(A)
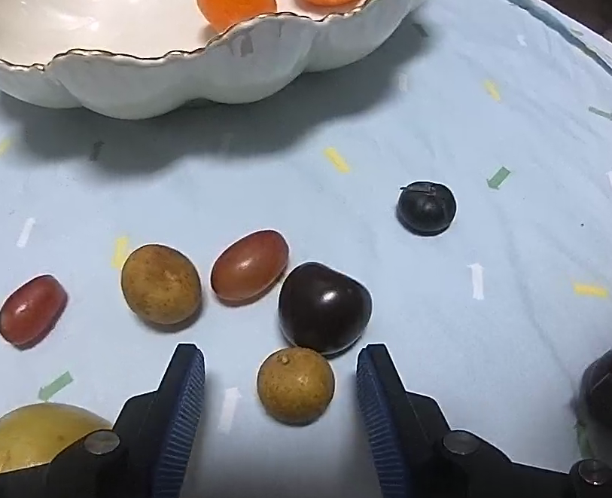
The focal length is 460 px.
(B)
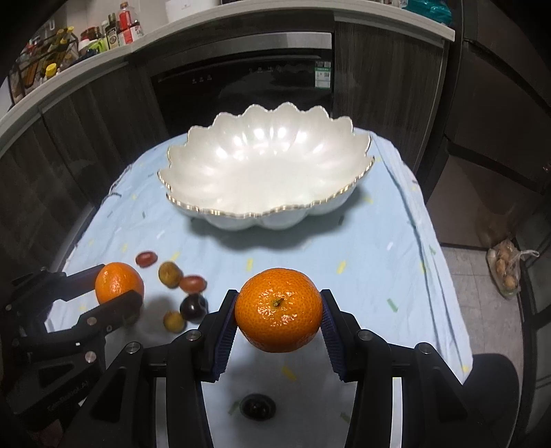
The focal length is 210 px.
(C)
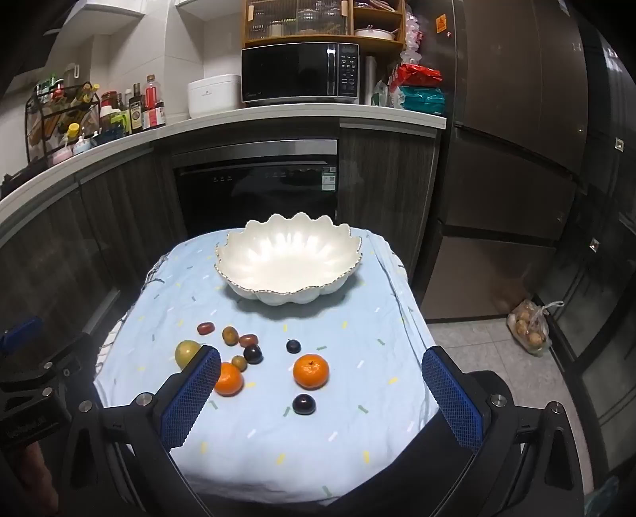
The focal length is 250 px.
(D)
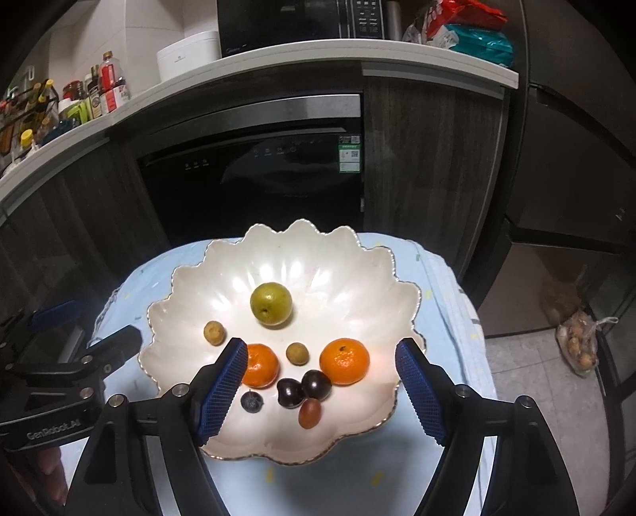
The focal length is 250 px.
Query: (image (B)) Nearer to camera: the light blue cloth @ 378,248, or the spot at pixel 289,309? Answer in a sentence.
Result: The spot at pixel 289,309 is closest.
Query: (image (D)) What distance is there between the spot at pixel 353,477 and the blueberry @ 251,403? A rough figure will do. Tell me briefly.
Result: Roughly 12 cm in a straight line.
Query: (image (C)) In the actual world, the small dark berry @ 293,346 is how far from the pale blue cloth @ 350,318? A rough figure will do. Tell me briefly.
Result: approx 11 cm
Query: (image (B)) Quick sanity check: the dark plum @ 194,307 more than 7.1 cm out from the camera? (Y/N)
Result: Y
